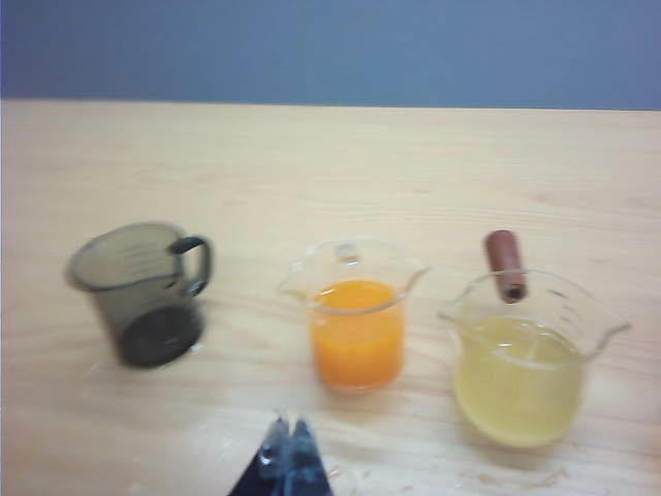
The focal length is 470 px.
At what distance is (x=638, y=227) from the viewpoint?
0.339m

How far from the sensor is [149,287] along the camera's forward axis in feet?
0.770

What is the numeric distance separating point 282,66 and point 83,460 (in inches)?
18.63

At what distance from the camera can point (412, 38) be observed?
51.6 cm

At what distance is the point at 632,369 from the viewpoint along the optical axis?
9.50 inches

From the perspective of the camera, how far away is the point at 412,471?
20.6 cm

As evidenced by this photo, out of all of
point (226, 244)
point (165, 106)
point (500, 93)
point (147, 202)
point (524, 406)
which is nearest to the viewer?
point (524, 406)

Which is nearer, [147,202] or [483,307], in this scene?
[483,307]

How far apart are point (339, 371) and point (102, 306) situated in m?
0.123

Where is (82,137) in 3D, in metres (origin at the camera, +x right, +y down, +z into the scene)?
(-0.298, -0.127, 0.554)

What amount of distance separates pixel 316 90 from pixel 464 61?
17.5cm

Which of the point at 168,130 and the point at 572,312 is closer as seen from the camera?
the point at 572,312

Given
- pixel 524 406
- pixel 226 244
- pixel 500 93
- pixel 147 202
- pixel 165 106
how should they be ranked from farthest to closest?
1. pixel 165 106
2. pixel 500 93
3. pixel 147 202
4. pixel 226 244
5. pixel 524 406

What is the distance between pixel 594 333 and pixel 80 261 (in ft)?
0.923

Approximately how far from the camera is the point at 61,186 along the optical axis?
1.494 ft

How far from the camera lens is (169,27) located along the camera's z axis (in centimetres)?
57.1

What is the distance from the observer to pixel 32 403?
25.1 centimetres

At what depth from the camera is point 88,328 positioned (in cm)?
29.5

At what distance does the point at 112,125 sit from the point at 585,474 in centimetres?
59.1

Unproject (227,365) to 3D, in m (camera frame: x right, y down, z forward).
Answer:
(-0.061, 0.066, 0.262)

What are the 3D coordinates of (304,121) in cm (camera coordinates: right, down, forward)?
(-3.8, -14.6, 55.0)

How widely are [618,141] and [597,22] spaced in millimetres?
123

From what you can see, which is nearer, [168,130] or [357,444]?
[357,444]
